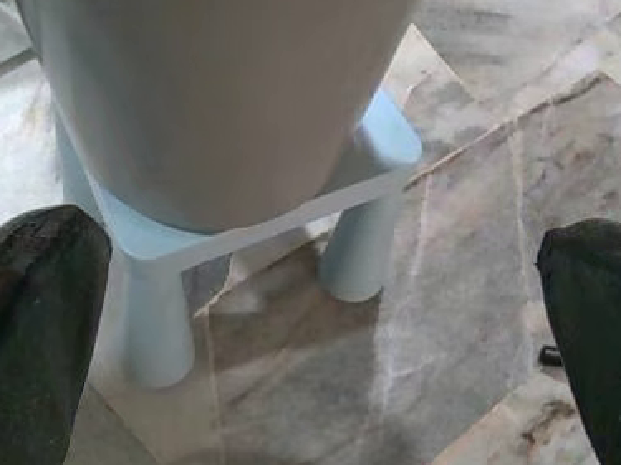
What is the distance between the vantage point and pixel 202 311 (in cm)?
85.5

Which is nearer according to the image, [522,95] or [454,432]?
[454,432]

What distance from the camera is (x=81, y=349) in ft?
0.30

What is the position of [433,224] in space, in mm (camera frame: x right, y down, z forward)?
(171, -12, 968)

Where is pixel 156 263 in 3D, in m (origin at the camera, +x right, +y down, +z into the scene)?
(-0.137, 0.028, 0.599)

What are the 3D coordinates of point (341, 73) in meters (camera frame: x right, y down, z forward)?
(0.018, -0.098, 0.420)

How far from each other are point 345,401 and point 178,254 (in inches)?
13.42

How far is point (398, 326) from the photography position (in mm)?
887

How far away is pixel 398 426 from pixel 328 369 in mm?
108

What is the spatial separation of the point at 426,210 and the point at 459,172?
0.09 meters

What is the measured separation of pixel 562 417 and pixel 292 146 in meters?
0.58

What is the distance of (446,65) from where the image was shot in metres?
1.11

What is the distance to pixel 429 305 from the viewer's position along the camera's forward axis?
908 millimetres

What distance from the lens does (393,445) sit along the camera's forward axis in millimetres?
815

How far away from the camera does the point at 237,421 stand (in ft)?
2.63

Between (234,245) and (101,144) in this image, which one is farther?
(234,245)

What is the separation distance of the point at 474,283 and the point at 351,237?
248 mm

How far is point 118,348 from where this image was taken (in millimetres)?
819

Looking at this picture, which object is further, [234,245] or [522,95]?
[522,95]

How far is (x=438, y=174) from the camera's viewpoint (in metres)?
1.01

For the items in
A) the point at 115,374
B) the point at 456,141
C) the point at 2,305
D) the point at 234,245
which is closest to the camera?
the point at 2,305

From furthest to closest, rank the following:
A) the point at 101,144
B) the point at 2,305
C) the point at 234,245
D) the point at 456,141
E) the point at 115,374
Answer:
the point at 456,141 → the point at 115,374 → the point at 234,245 → the point at 101,144 → the point at 2,305

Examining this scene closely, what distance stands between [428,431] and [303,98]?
54.1cm
